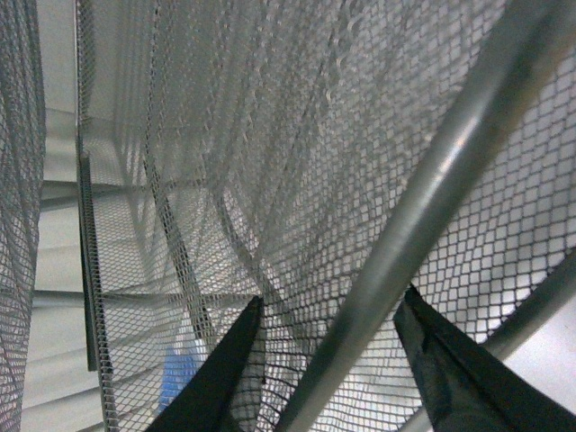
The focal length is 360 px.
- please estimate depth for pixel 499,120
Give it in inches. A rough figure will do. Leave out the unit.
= 4
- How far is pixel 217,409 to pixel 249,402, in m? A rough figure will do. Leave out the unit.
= 0.02
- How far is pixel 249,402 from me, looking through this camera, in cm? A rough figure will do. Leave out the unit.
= 8
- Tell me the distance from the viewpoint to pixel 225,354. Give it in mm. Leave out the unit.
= 75
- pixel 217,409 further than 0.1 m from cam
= Nope
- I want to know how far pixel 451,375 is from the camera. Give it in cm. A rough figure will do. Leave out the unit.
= 7
